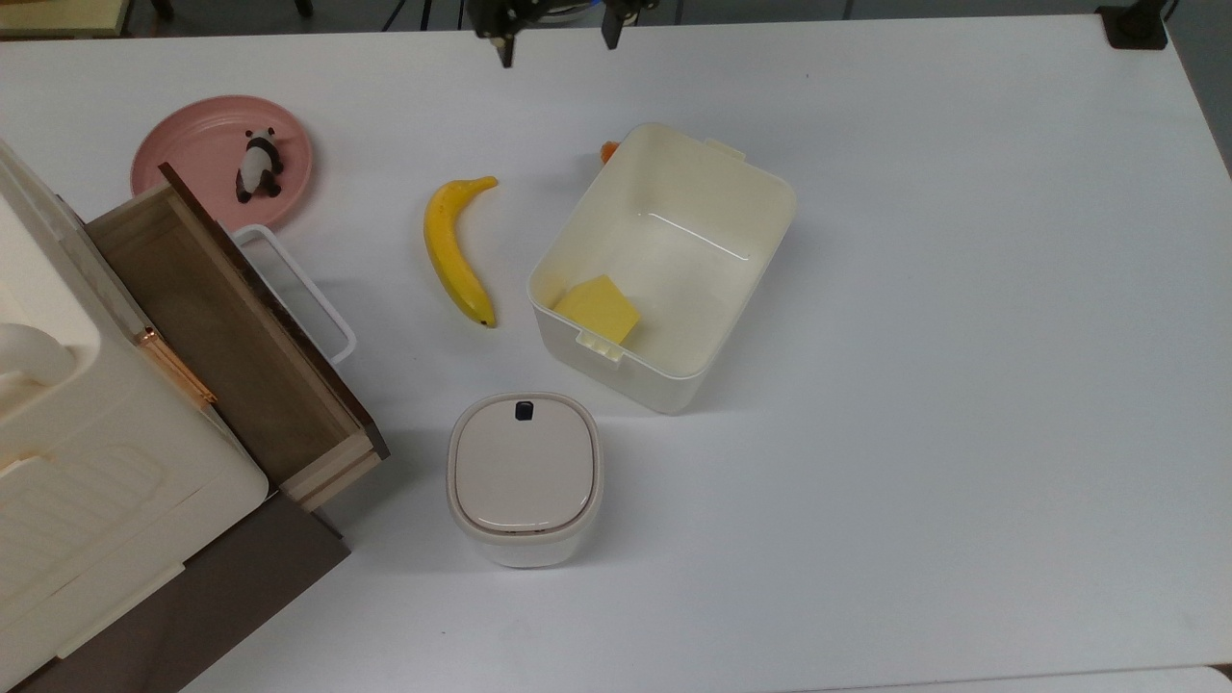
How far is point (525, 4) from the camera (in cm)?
64.6
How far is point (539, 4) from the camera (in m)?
0.632
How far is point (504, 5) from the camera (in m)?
0.656
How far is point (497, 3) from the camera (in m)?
0.622
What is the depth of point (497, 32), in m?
0.659
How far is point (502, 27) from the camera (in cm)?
65.2
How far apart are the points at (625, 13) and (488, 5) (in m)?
0.119
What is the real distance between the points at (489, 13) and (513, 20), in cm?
2.3
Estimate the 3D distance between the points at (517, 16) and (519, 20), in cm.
0.4
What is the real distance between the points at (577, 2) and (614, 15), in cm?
4.9
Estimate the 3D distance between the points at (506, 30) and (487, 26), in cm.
1.8
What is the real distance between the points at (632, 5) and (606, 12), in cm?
3.1
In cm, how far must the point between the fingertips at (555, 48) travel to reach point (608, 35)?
4.6
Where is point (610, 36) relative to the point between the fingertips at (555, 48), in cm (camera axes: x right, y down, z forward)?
4.6, -1.0, -0.2
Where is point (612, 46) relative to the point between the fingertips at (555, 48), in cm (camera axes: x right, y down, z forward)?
4.7, -0.4, 0.6
